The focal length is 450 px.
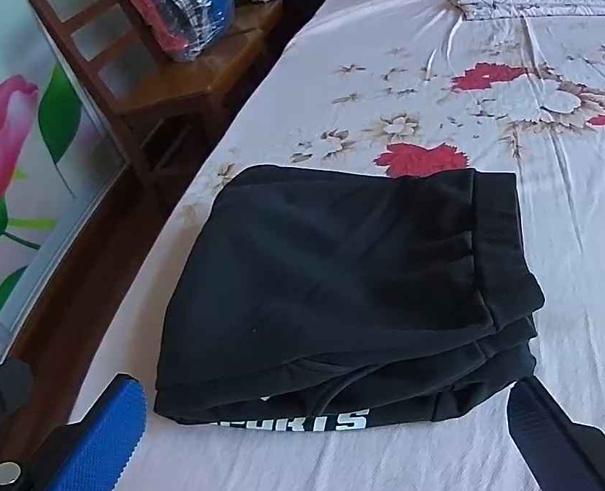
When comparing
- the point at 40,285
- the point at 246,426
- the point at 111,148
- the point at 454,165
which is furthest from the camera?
the point at 111,148

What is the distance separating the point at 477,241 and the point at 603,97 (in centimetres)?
40.8

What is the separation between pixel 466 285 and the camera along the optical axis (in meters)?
0.278

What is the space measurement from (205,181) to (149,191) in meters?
0.792

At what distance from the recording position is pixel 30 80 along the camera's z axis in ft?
3.875

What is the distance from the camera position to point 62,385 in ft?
3.658

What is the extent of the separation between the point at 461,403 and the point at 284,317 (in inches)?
5.48

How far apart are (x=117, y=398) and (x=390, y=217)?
302 millimetres

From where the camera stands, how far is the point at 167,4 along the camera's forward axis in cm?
111.7

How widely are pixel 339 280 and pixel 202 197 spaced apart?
291mm

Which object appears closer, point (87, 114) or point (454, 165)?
point (454, 165)

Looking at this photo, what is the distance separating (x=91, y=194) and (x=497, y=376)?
4.938 ft

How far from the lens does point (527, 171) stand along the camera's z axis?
0.438 metres

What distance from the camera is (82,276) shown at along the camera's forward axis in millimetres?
1377

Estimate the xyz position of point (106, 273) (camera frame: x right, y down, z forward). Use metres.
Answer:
(-0.657, 0.090, 1.396)

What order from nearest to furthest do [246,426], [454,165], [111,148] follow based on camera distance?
[246,426]
[454,165]
[111,148]

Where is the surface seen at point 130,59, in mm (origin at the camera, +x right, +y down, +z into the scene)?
(-560, -600, 1287)

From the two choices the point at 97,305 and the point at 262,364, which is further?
the point at 97,305

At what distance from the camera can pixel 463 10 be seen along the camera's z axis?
83.5 cm

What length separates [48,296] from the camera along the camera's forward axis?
1.238m

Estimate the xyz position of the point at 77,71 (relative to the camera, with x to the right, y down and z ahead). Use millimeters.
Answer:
(-602, -464, 1023)

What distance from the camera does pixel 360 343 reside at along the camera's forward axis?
0.891 feet

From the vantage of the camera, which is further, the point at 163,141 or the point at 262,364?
the point at 163,141
